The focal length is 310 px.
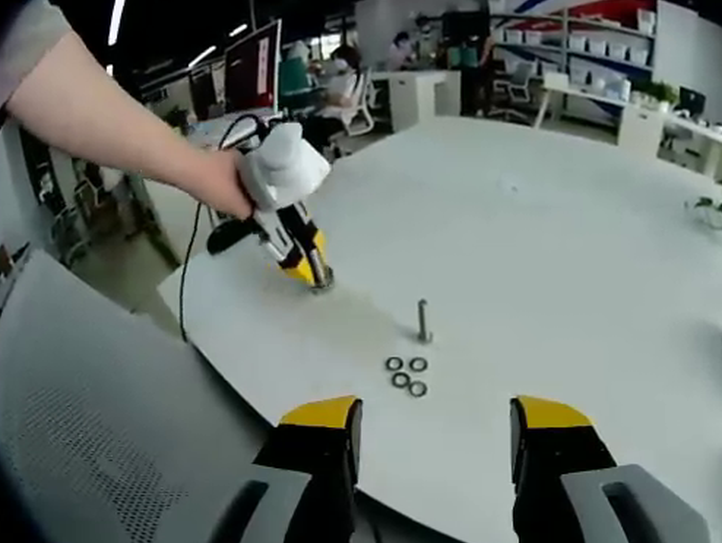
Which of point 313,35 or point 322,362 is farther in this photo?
point 313,35

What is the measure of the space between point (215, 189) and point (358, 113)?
280.8 cm

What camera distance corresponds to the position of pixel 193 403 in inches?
12.40

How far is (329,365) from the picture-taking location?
33.0cm

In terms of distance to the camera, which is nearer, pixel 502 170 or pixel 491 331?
pixel 491 331

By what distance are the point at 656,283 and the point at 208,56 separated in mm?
6044

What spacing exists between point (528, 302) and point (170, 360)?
47.5 centimetres

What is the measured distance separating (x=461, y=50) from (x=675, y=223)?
13.394 ft

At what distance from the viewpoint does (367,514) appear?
0.657 ft

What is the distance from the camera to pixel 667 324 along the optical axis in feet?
0.80

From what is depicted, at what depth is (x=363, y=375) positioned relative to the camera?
31.2 cm

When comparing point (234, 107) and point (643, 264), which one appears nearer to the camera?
point (643, 264)

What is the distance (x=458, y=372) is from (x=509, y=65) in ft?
19.02

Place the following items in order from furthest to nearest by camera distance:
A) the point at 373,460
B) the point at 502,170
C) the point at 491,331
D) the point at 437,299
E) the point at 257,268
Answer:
the point at 502,170, the point at 257,268, the point at 437,299, the point at 491,331, the point at 373,460

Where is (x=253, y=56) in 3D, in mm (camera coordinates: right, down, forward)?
(-328, -572, 664)

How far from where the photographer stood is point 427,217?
525mm

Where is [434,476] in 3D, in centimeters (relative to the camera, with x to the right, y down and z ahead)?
(5.3, 17.4, 21.6)

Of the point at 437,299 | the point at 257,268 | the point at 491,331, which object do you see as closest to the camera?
the point at 491,331

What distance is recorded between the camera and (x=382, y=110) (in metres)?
3.77

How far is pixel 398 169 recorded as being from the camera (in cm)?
72.3

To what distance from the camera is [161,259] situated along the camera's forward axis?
2.24 meters

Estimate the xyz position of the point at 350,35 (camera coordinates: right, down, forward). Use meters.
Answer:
(-0.452, -4.409, 4.644)

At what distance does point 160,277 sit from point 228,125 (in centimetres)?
177.3
